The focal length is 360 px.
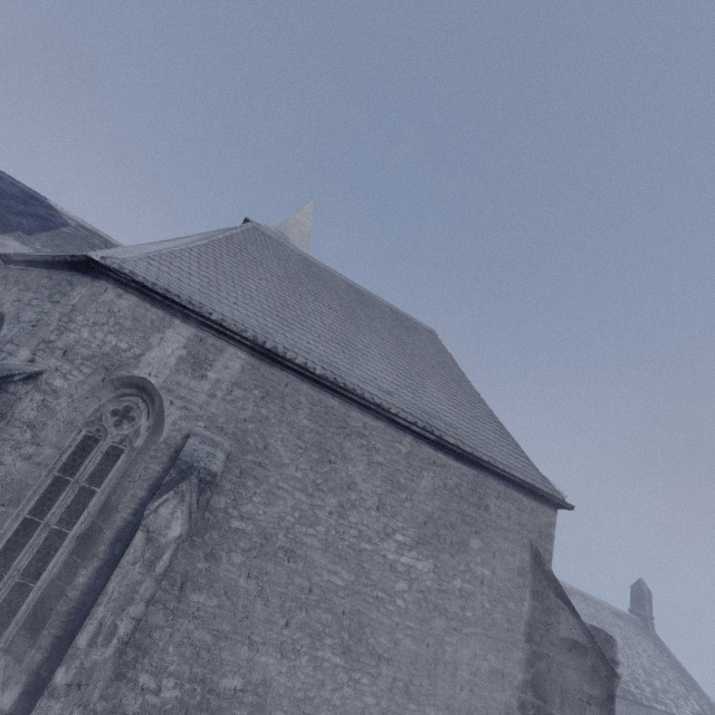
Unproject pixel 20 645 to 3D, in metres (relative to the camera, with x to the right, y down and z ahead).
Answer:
(-4.05, 3.46, 4.30)

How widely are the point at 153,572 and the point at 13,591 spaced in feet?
7.30

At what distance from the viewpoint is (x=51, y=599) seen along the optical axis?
4.50 m

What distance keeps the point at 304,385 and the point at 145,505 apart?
2949mm

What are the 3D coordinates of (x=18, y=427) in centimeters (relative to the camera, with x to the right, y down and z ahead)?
(-456, 94, 481)

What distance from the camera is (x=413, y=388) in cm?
827

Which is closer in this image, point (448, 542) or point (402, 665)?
point (402, 665)

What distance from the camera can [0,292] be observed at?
6.13 metres

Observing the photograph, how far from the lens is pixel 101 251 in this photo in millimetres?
7652

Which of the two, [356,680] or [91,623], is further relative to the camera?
[356,680]

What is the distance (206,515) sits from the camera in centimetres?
532

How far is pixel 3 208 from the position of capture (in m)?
11.0

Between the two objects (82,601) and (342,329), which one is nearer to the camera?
(82,601)

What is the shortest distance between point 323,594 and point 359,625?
76 centimetres

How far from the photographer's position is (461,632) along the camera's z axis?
621cm

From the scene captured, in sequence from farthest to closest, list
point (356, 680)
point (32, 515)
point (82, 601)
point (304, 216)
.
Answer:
point (304, 216) → point (356, 680) → point (32, 515) → point (82, 601)

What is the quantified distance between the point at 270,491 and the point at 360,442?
1.76 m

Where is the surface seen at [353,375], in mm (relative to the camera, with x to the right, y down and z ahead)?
(-79, 372, 7223)

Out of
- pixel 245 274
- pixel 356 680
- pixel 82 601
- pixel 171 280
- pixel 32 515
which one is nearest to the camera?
pixel 82 601

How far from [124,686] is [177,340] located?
462cm

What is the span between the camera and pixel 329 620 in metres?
5.50

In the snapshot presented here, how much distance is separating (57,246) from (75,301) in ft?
26.7

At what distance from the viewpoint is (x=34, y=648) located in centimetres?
425
